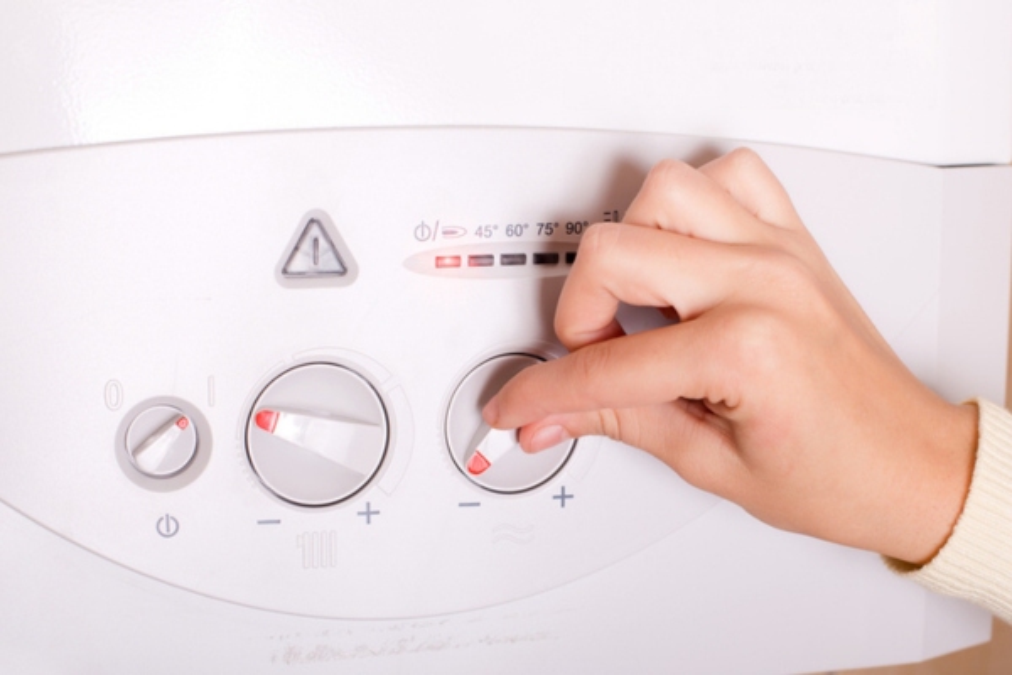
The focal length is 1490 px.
Could you estimate how far the small dial at (317, 434) is from the camera? Reply in plain English.
Its depth is about 43.4 cm.

Could you estimate how far pixel (348, 331) is from the camera? Reply in plain English.
Its depth is about 43.7 cm.

Could you estimate how far pixel (218, 475) is from the camera? Reply in plain English.
Its depth is about 43.6 cm.

Could you estimate how far pixel (68, 466) is from the camera? Reply in plain English.
Its depth is about 42.6 cm.

Could you estimate how far pixel (225, 161) is from the camera? Reply in plain English.
Its depth is about 42.5 cm.

Pixel (68, 466) from the small dial at (317, 434), distance? Reply in plain English.
They're about 7.2 cm apart.

distance pixel (218, 475) and pixel (225, 161)
Reply in plain English.
That's roughly 9.1 cm.

